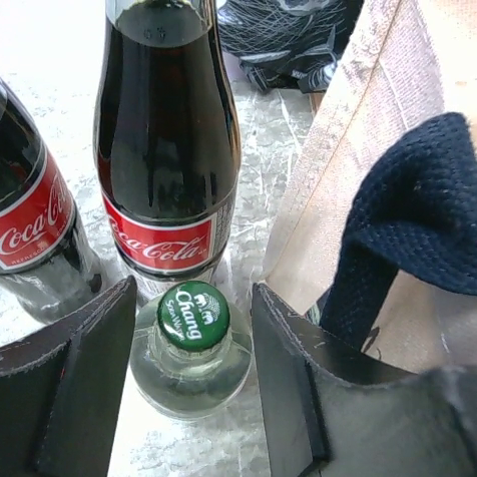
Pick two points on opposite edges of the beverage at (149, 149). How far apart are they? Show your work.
Actual size ≈ 5.5 cm
Edges: (95, 149), (240, 149)
Apparent size = 240 − 95 = 145 px
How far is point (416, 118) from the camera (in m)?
0.096
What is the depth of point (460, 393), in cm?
3.5
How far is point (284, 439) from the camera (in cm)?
9.0
